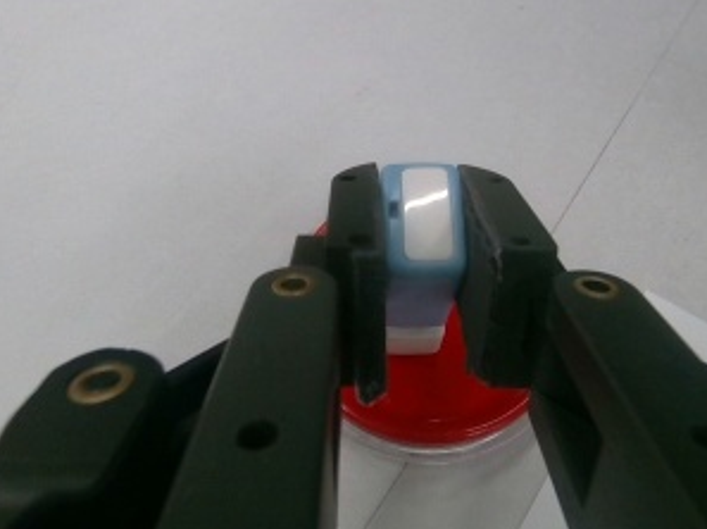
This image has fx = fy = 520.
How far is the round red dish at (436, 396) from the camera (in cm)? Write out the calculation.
True span ≈ 2.6 cm
Opposite edges: (401, 356), (465, 442)
Span in the image = √((465 − 401)² + (442 − 356)²) = 107 px
Distance = focal length × true span ÷ span in the image = 520 × 2.6 ÷ 107 = 12.6 cm
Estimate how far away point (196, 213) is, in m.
0.169
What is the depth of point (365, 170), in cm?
11.2
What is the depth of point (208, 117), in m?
0.189
